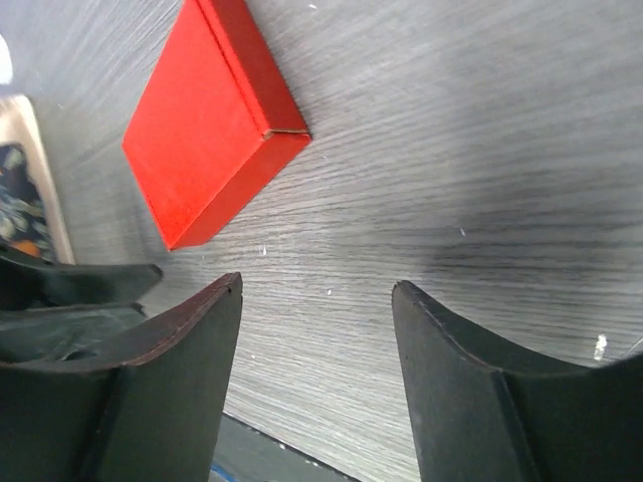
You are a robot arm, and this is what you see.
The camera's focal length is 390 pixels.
How far is the paper box at pixel (209, 125) beyond where the jaws currently end, along the gripper axis (cm)? Number only.
7.3
Looking at the image, how far left or right of the fingertips is the paper box at pixel (209, 125) (cm)? Number only. Count right as positive.
-4.9
